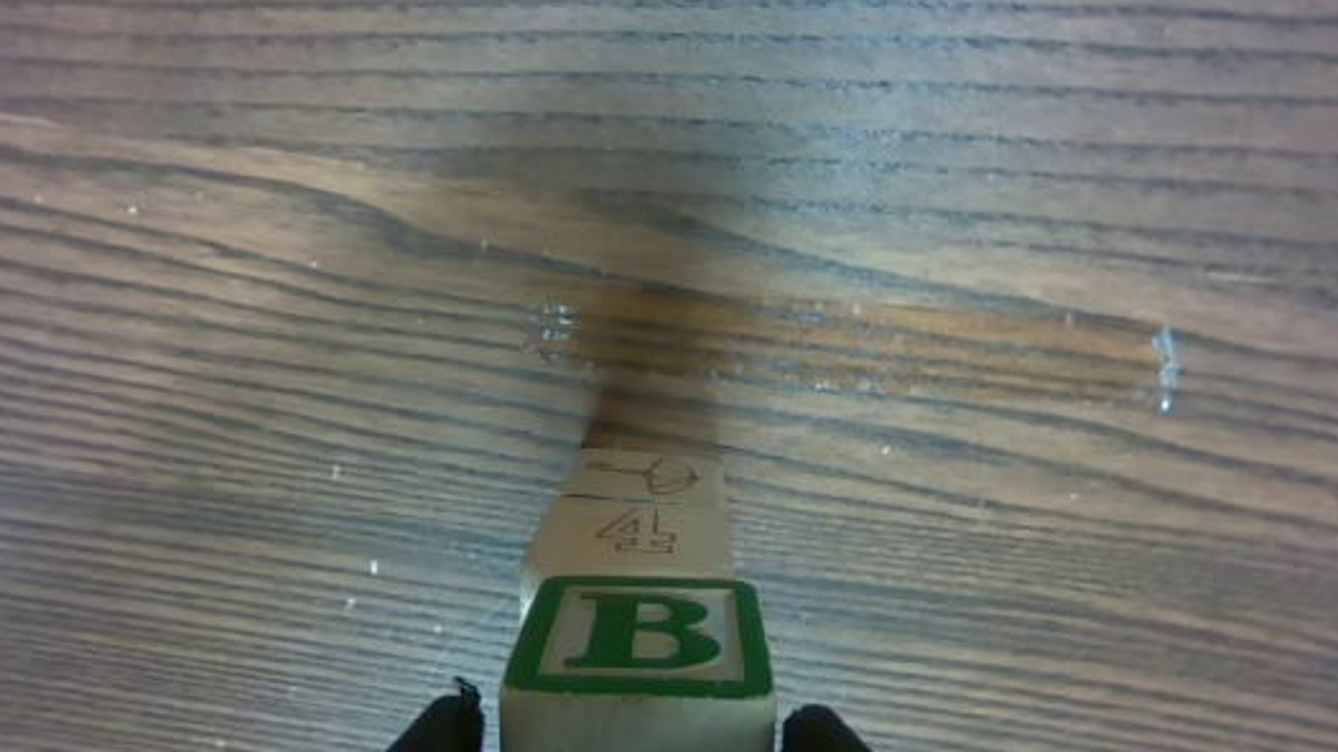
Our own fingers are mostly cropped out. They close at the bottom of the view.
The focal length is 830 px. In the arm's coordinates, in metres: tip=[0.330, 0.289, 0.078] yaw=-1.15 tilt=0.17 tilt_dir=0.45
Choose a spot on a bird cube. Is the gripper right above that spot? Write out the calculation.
Bird cube: at (638, 709)
Spot straight below the gripper: (653, 746)
Gap right in the image ≈ -0.001 m
Gap up in the image ≈ 0.007 m
Image right, in the arm's axes = (cos(yaw), sin(yaw)) = (cos(-1.15), sin(-1.15)) = (0.408, -0.913)
Image up, in the arm's axes = (-sin(yaw), cos(yaw)) = (0.913, 0.408)
Move = gap right × image right + gap up × image up = -0.001 × (0.408, -0.913) + 0.007 × (0.913, 0.408) = (0.006, 0.004) m
New position = tip + move = (0.330, 0.289) + (0.006, 0.004) = (0.336, 0.293) m
Length of the move = √(0.006² + 0.004²) = 0.007 m
Lined up (within 0.02 m)? 0.007 < 0.02, so yes
